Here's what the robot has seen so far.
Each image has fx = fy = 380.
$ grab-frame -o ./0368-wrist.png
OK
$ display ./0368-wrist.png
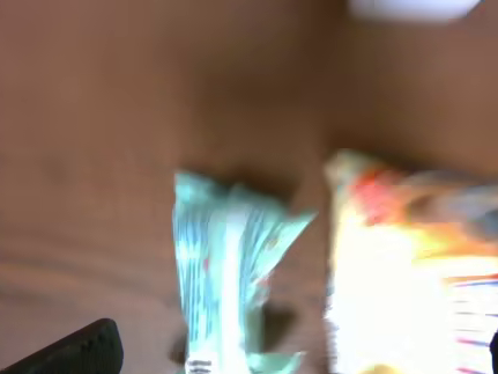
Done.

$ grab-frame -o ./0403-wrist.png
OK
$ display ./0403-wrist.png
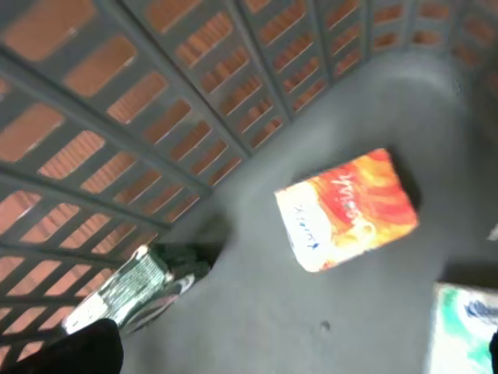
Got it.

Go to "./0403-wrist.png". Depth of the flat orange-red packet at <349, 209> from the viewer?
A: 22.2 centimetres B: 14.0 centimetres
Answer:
A
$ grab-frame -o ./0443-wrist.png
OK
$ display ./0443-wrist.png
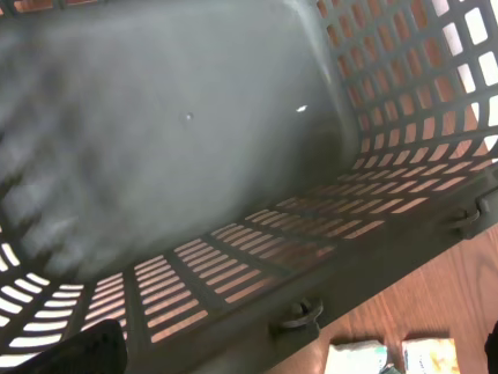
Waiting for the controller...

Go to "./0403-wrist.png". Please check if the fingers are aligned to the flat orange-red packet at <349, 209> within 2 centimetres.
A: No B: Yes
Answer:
A
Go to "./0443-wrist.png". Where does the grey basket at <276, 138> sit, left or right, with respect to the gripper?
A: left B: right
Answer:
A
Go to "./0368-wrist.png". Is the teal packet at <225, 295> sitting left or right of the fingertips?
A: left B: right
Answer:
A
